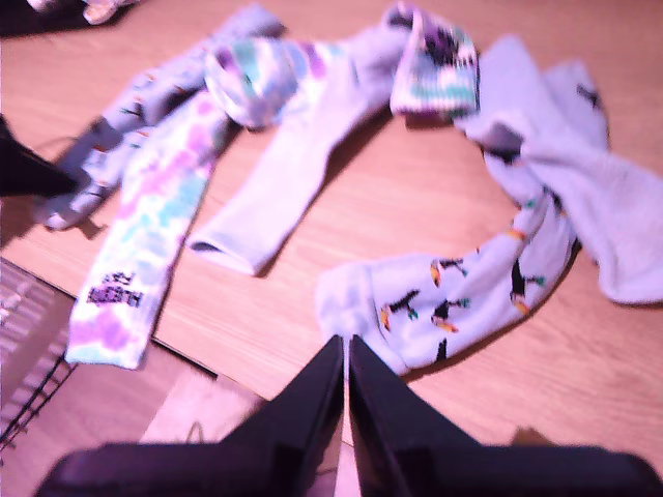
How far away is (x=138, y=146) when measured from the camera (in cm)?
41.6

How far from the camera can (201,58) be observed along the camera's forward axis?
45.5 cm

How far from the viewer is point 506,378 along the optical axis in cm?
24.8

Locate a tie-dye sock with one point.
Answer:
(156, 217)

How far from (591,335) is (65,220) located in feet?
1.360

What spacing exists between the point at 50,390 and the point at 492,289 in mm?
1419

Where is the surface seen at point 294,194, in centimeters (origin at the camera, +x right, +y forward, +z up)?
(-3.4, 36.2, 4.4)

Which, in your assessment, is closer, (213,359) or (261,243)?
(213,359)

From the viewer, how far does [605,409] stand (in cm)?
22.7

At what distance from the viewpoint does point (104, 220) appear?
0.412 m

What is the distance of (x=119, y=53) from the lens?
57.1cm

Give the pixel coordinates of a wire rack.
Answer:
(21, 343)

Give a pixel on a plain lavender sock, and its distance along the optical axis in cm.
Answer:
(580, 155), 25.6 cm

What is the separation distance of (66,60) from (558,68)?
0.582m

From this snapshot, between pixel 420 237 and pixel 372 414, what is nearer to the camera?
pixel 372 414

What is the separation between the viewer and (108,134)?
42.9 cm

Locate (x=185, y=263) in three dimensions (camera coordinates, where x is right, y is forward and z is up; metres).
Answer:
(-0.116, 0.357, -0.009)

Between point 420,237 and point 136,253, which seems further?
point 136,253

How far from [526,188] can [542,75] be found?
0.116m

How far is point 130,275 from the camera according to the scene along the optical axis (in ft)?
1.123
